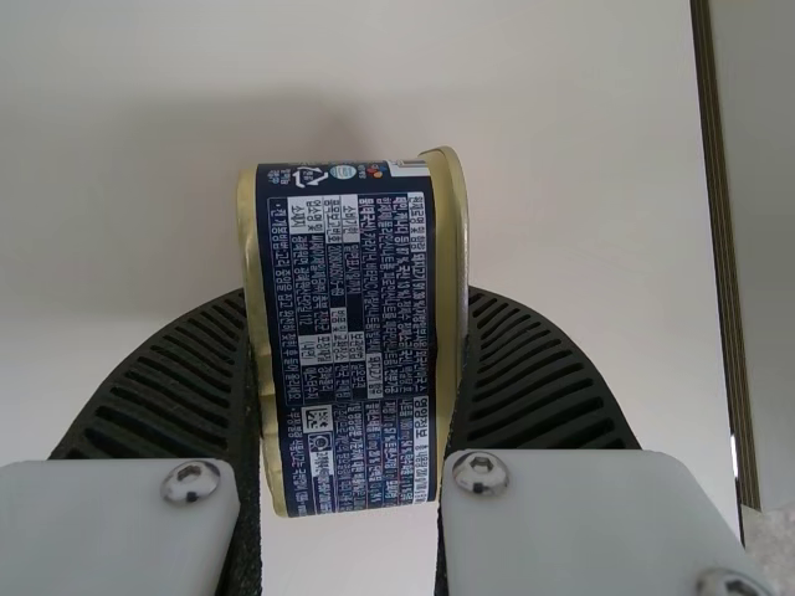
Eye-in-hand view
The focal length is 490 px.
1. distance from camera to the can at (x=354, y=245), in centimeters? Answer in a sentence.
The camera is separated from the can at (x=354, y=245) by 9.8 cm.
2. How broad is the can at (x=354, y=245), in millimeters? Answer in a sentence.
The width of the can at (x=354, y=245) is 45 mm.
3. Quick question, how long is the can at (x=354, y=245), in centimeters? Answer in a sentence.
The longest measurement of the can at (x=354, y=245) is around 7.8 cm.
